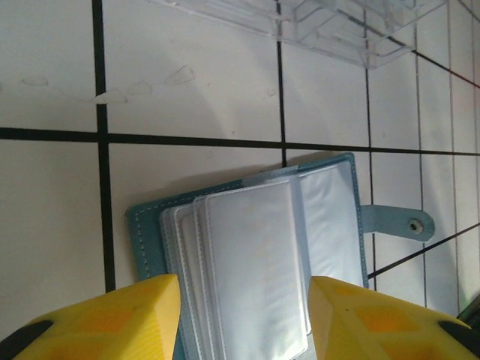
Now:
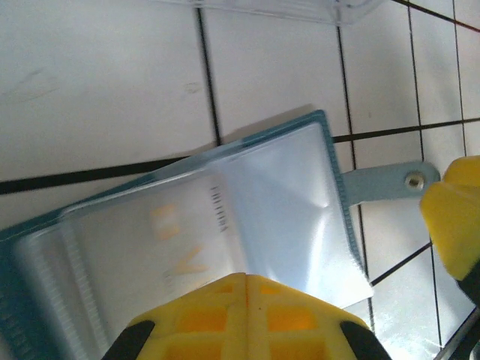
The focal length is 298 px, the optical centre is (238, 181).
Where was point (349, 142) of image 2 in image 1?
[368, 153]
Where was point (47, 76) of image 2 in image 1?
[190, 69]
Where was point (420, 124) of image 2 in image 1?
[420, 149]
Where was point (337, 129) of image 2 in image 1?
[361, 141]
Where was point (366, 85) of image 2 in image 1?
[382, 110]
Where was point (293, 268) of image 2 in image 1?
[327, 240]
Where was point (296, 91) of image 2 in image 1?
[335, 106]
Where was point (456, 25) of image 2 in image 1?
[451, 75]
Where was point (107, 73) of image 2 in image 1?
[222, 73]
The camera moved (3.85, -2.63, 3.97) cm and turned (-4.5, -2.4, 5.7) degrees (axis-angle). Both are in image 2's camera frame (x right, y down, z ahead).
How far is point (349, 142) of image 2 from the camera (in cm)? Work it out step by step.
Match in image 1: (368, 153)
Lens distortion: small
Without the rotation = (368, 153) rotated by (4.5, 2.4, -5.7) degrees = (380, 115)
Shift in x = 380 - 349 = 31 px
Pixels from centre = 380 - 238 = 142 px
Depth = (focal length × move right - pixels from centre × move ahead) / shift = (298 × 3.85 - 142 × 3.97) / 31 = (1147.3 - 563.74) / 31 = 583.56 / 31 = 18.8 cm
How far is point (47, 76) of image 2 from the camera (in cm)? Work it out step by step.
Match in image 1: (190, 69)
Lens distortion: small
Without the rotation = (190, 69) rotated by (4.5, 2.4, -5.7) degrees = (189, 47)
Shift in x = 189 - 47 = 142 px
Pixels from centre = 189 - 238 = -49 px
Depth = (focal length × move right - pixels from centre × move ahead) / shift = (298 × 3.85 - (-49) × 3.97) / 142 = (1147.3 - (-194.53)) / 142 = 1341.83 / 142 = 9.4 cm
